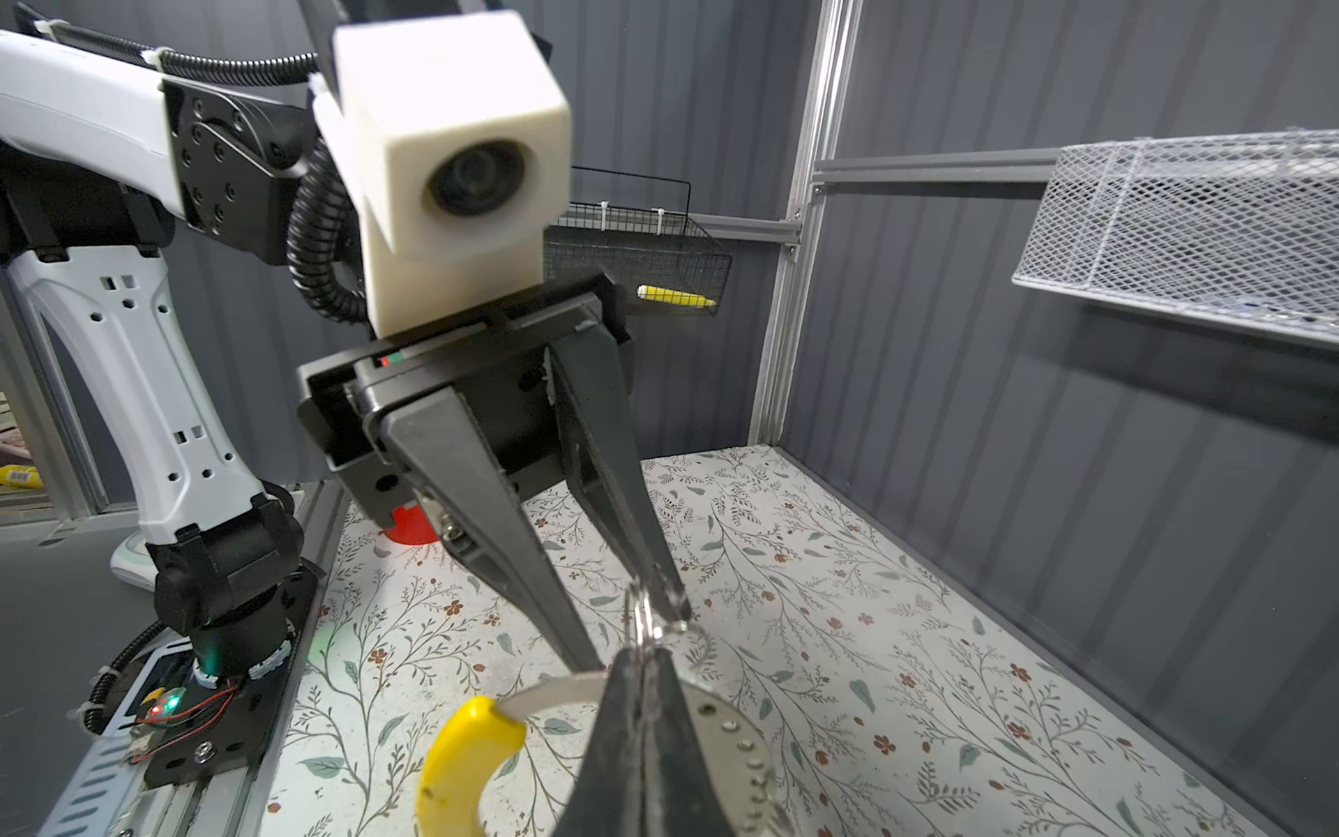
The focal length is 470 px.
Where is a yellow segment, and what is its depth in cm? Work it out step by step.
Pixel: (481, 739)
Edge pixels: (427, 754), (487, 782)
Size in pixels = √((487 − 427)² + (782 − 754)²) = 66 px
True size ≈ 1.7 cm
Distance from the camera = focal length × true size / size in pixels = 470 × 1.7 / 66 = 12.1 cm
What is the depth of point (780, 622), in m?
0.518
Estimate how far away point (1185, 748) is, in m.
0.437
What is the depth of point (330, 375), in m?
0.132
